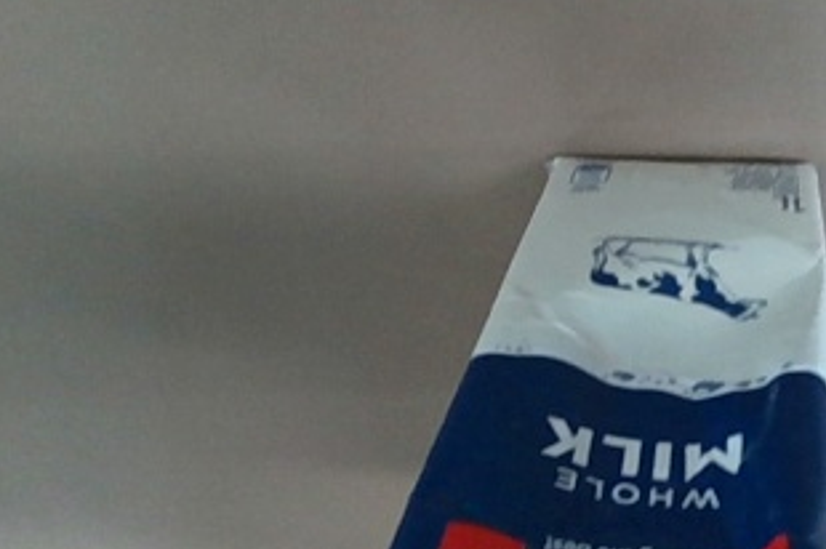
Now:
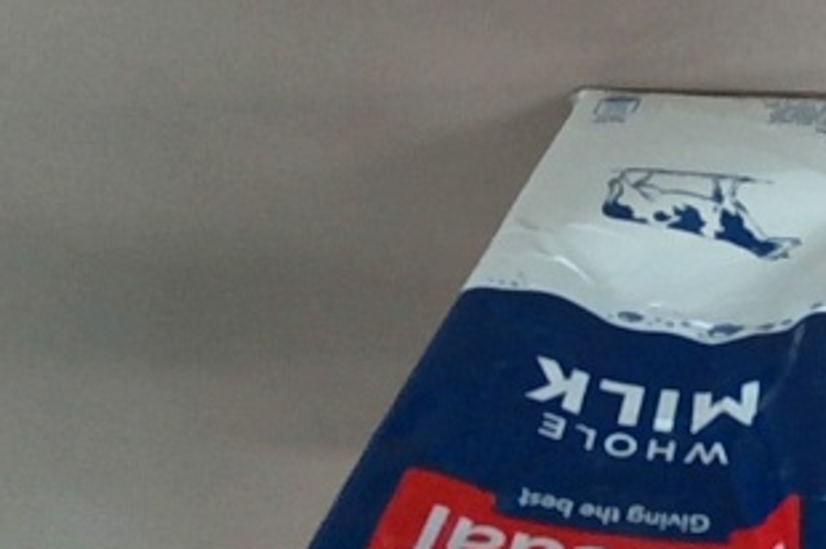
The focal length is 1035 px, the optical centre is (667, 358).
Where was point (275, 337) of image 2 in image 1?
[276, 380]
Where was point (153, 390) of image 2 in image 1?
[162, 429]
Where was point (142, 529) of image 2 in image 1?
out of view
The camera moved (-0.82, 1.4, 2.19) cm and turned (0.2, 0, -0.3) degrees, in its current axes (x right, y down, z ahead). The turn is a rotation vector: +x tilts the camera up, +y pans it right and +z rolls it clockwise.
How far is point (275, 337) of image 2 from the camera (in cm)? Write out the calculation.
In image 1: (276, 380)
Lens distortion: small
Without the rotation = (276, 380) rotated by (-0.2, 0, 0.3) degrees = (276, 382)
Disparity in y = 382 - 337 = 45 px
Pixels from centre = 382 - 358 = 24 px
Depth = (focal length · move down - pixels from centre · move ahead) / disparity = (1035 · 1.4 - 24 · 2.19) / 45 = (1449 - 52.56) / 45 = 1396.44 / 45 = 31.0 cm
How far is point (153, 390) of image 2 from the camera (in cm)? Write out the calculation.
In image 1: (162, 429)
Lens distortion: small
Without the rotation = (162, 429) rotated by (-0.2, 0, 0.3) degrees = (162, 430)
Disparity in y = 430 - 390 = 40 px
Pixels from centre = 430 - 358 = 72 px
Depth = (focal length · move down - pixels from centre · move ahead) / disparity = (1035 · 1.4 - 72 · 2.19) / 40 = (1449 - 157.68) / 40 = 1291.32 / 40 = 32.3 cm
